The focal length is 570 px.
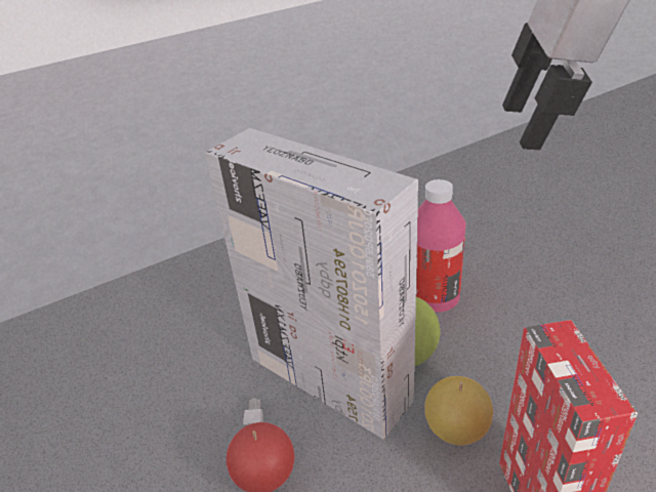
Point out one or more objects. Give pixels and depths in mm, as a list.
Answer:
- box (563, 415): 388 mm
- plug (253, 412): 596 mm
- bottle (439, 247): 651 mm

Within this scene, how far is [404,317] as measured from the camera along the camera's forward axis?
20.13 inches

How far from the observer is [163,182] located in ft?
8.740

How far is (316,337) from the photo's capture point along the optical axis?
553 mm

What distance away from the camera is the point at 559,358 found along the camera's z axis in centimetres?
40.6

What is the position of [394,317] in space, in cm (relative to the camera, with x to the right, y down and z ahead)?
(5.7, 6.2, 49.4)

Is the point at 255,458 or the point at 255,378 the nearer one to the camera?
the point at 255,458

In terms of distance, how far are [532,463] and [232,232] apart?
1.087 ft

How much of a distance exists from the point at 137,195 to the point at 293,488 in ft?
7.420

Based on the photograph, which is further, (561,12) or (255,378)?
(255,378)

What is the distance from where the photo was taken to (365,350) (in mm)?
509

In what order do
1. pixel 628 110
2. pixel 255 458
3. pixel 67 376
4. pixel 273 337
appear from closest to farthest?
pixel 255 458, pixel 273 337, pixel 67 376, pixel 628 110

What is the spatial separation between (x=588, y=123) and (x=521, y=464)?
804mm

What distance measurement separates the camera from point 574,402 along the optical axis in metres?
0.375

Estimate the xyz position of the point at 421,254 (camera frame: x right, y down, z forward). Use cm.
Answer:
(11.0, 1.0, 66.6)

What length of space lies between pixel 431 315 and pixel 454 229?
0.339 ft

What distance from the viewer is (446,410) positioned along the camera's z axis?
53.2cm

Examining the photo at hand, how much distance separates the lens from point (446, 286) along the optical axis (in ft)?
2.254
